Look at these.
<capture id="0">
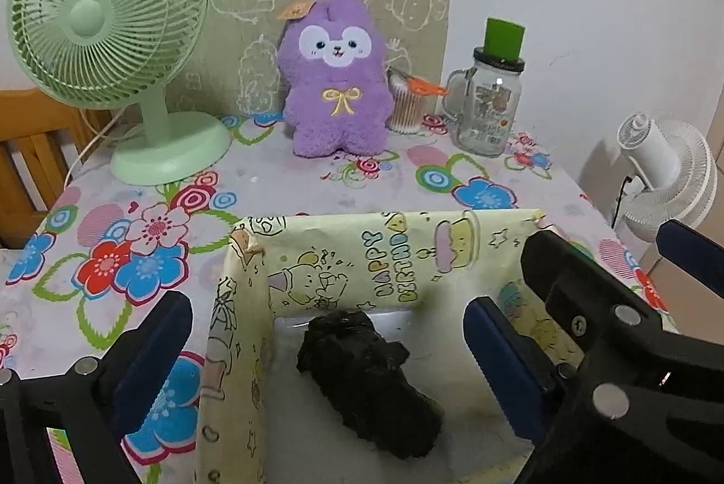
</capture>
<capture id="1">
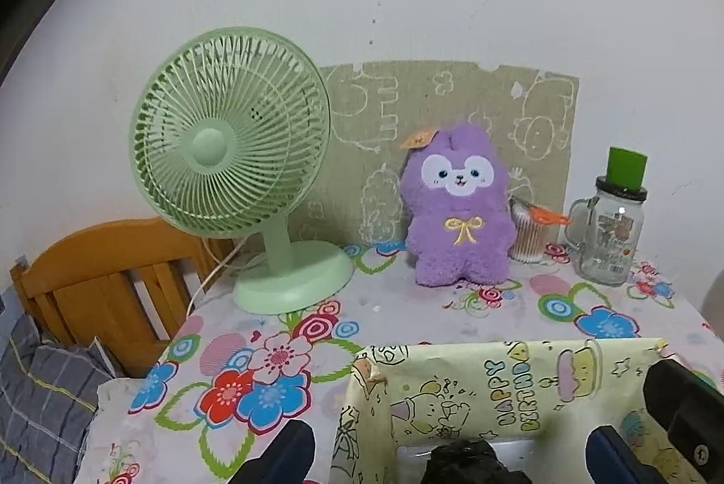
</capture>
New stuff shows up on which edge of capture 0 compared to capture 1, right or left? right
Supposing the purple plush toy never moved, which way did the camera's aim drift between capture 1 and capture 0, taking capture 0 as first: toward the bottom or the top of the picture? the top
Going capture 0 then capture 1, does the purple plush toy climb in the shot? no
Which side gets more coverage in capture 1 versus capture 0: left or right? left
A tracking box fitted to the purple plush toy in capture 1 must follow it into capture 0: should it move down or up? up
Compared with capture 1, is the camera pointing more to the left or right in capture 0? right
